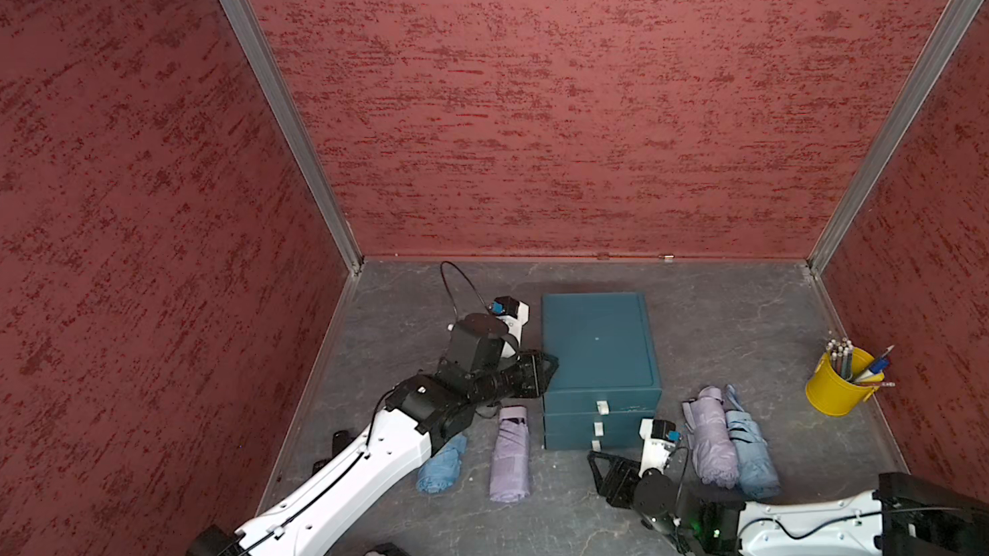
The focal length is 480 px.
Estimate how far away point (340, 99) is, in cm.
94.5
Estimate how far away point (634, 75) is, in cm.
89.7
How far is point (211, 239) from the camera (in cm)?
76.3
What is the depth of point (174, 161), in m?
0.695
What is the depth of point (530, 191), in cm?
111.1
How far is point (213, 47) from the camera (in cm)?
77.4
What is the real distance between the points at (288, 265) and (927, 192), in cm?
124.8
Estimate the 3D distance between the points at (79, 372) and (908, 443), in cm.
131.6
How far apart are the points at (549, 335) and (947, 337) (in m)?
0.705
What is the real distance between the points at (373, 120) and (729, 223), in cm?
83.4
